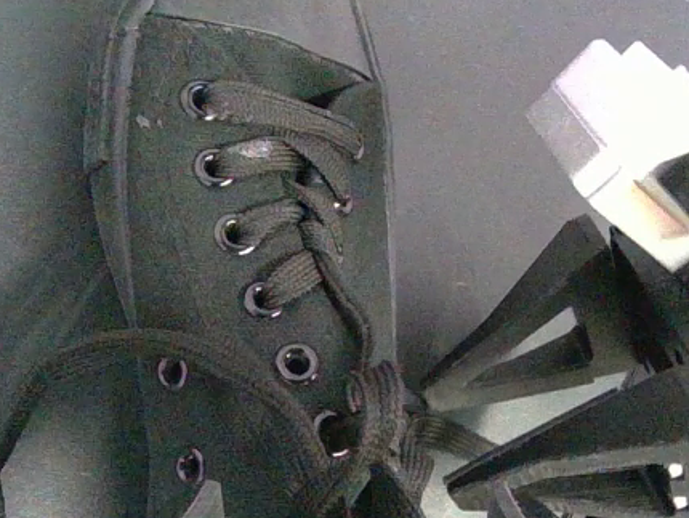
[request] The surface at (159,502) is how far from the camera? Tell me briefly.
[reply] Close to 13.2 cm.
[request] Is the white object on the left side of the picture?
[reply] No, it's at the upper right.
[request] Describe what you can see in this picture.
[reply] A dark shoe with metal-rimmed eyelets is seen up close, with a dark lace threaded through several of them and a loose length trailing to the left. On the right are black gripper-like parts and a white blocky object. The background is a plain grey surface.
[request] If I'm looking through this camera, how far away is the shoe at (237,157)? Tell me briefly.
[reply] 14.6 cm, roughly.
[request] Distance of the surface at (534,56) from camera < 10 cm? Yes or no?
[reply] no
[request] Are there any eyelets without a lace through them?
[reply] Yes, some of the metal-rimmed eyelets are empty.
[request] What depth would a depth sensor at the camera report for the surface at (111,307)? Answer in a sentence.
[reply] That's 16.8 cm.
